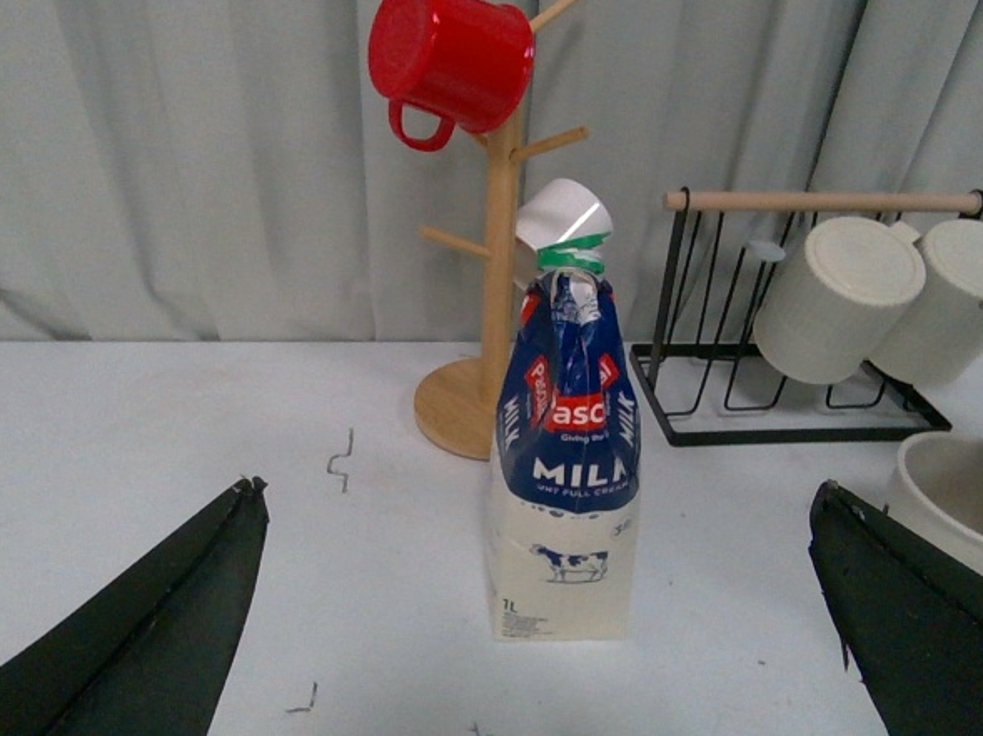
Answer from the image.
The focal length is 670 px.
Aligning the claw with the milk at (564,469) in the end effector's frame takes 0.03 m to the right and 0.12 m down.
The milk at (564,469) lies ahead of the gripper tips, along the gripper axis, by 0.15 m.
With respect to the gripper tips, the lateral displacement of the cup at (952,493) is 0.29 m to the right.
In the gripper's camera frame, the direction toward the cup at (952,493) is down.
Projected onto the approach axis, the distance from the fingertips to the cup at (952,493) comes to 0.22 m.
